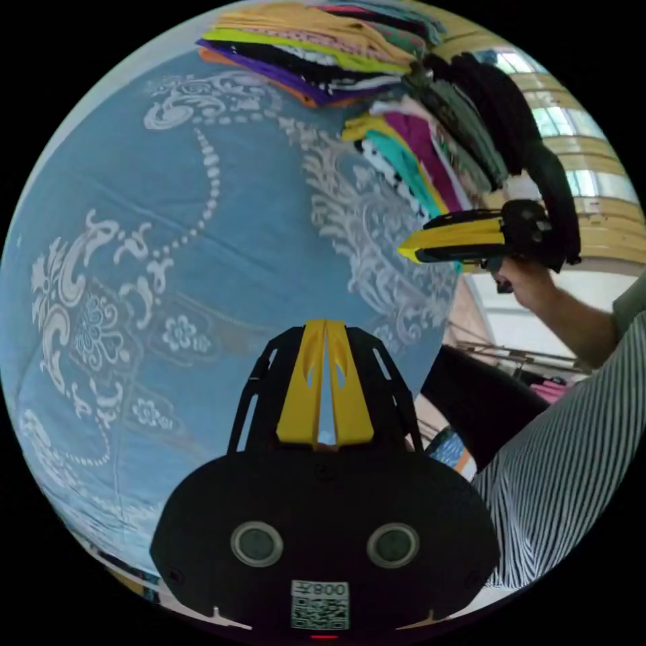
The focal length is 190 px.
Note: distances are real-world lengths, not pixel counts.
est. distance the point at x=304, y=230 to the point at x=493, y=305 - 2768 mm
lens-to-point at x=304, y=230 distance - 271 mm
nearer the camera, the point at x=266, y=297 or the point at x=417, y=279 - the point at x=266, y=297
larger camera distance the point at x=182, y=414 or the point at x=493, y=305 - the point at x=493, y=305
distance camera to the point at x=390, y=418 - 66 mm
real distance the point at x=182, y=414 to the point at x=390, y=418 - 298 mm
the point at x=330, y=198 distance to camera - 282 mm
